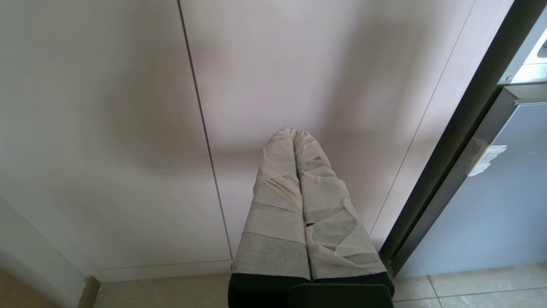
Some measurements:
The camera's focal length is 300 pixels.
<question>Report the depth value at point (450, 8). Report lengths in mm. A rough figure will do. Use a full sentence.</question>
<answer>Relative to the camera, point (450, 8) sits at a depth of 489mm.</answer>
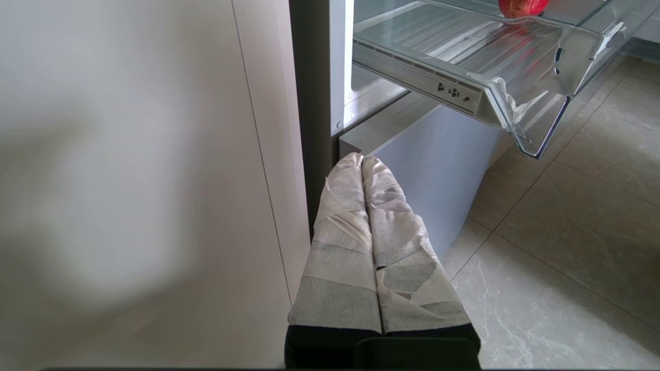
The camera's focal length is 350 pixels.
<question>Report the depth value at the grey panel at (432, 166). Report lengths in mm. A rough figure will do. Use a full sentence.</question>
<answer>Relative to the camera, the grey panel at (432, 166) sits at a depth of 690mm.</answer>
